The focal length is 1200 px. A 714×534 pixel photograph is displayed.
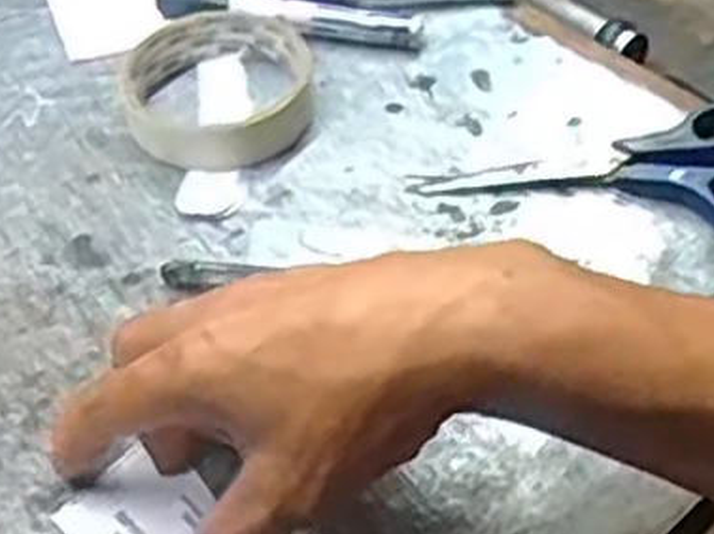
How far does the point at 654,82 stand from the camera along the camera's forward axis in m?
0.551

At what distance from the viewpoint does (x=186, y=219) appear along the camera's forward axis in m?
0.509

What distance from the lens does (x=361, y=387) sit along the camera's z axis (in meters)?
0.333

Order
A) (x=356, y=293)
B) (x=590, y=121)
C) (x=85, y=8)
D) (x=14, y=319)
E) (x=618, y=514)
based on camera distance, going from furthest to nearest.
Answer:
(x=85, y=8)
(x=590, y=121)
(x=14, y=319)
(x=618, y=514)
(x=356, y=293)

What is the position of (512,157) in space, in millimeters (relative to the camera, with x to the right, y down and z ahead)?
(68, -48, 518)

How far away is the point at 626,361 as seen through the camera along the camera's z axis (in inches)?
12.58

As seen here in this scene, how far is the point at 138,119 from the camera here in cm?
53.5

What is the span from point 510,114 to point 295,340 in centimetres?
23.0

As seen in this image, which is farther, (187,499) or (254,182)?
(254,182)

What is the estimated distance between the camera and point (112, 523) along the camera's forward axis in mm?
413

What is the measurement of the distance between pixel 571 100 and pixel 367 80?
0.097 m

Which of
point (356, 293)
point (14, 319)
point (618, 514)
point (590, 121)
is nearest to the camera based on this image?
point (356, 293)

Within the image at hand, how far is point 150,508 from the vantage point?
41.7 cm

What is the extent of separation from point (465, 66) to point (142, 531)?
0.874 ft

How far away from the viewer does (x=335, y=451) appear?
0.338 metres

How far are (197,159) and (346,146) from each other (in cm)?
6.5

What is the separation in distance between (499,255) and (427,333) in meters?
0.034

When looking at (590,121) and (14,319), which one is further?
(590,121)

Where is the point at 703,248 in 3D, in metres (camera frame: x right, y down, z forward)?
(0.139, -0.007, 0.472)

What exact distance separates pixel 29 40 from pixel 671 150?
0.312 meters

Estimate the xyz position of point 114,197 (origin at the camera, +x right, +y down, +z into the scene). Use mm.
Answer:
(-102, -30, 520)

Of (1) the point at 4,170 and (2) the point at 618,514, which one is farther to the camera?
(1) the point at 4,170

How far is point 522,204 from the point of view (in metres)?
0.498
